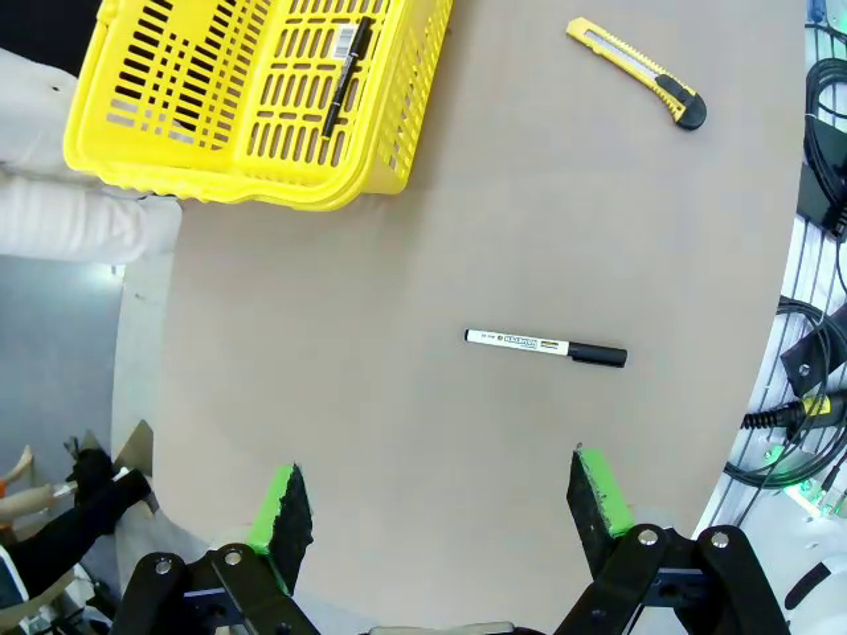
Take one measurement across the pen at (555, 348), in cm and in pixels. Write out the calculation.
True size: about 14.0 cm
Edges: (464, 334), (627, 359)
Apparent size = sqrt((627 - 464)^2 + (359 - 334)^2) = 165 px
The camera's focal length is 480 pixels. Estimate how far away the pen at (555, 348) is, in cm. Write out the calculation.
Distance from the camera = focal length * true size / apparent size = 480 * 14.0 / 165 = 40.7 cm
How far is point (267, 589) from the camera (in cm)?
8.0
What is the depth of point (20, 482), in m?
1.850
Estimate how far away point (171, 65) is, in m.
0.331
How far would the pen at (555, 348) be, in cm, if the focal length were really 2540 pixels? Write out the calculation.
Distance from the camera = focal length * true size / apparent size = 2540 * 14.0 / 165 = 215.5 cm
